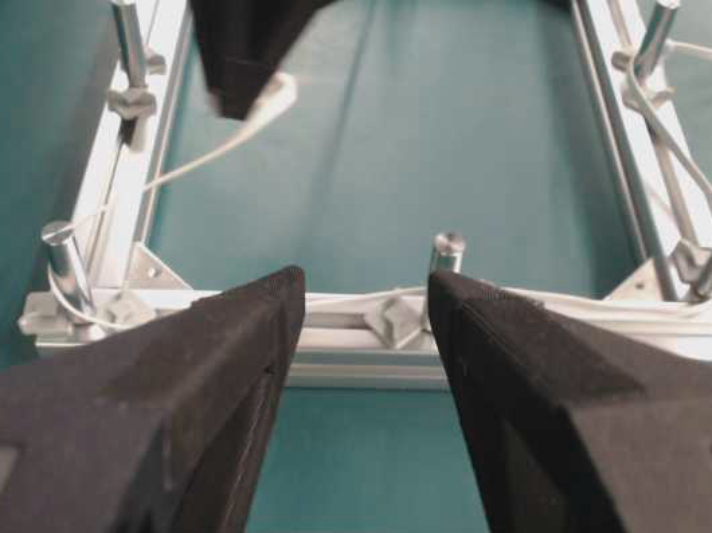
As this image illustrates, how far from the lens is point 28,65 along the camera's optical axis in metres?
0.501

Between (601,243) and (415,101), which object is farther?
(415,101)

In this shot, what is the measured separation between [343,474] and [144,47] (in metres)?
0.244

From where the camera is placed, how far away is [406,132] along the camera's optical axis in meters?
0.481

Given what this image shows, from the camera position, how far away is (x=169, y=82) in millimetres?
470

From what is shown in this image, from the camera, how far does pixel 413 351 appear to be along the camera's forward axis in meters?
0.356

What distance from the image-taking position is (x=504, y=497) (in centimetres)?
12.3

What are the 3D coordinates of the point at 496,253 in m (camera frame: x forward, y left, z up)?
(0.427, -0.070, 0.007)

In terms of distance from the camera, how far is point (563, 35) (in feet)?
1.792

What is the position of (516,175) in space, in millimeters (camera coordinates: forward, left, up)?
(463, -87, 49)

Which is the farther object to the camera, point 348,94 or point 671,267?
point 348,94

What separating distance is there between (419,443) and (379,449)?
0.017 metres

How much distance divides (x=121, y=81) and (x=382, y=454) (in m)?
0.240

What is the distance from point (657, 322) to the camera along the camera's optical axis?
37.6cm

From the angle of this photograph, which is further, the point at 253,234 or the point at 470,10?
the point at 470,10

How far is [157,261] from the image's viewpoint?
15.28 inches
